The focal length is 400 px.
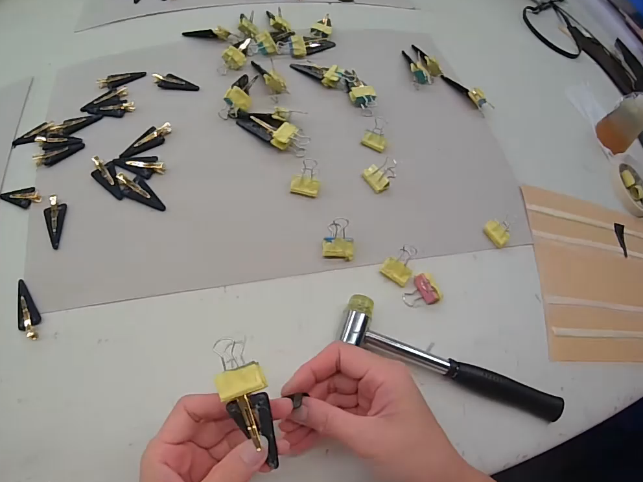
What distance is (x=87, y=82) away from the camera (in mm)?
423

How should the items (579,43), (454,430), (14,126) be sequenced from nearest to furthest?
(454,430) < (14,126) < (579,43)

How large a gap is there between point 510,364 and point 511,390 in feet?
0.101

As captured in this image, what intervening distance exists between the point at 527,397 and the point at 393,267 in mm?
178

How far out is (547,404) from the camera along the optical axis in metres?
0.318

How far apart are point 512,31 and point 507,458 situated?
0.712 m

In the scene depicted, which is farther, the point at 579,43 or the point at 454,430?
the point at 579,43

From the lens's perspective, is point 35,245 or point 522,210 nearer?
point 35,245

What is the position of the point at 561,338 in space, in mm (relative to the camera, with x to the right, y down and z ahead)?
(259, 89, 360)

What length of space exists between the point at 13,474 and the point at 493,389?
1.418ft

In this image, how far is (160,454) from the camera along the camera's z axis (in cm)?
19.9

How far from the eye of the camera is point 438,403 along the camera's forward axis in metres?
0.313

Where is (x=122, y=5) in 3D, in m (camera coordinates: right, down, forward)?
(-0.291, -0.399, 0.509)

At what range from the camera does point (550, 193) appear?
45.0 cm

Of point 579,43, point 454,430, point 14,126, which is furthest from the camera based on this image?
point 579,43

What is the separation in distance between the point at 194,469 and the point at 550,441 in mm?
333

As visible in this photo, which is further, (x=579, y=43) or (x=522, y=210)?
(x=579, y=43)

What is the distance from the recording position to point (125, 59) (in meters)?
0.447

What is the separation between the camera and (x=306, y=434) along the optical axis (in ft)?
0.839

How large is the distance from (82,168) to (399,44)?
0.453 metres

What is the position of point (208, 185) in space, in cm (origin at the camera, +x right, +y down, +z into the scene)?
(-10.7, -5.6, 37.3)

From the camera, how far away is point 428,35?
1.825ft

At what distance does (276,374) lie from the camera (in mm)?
299
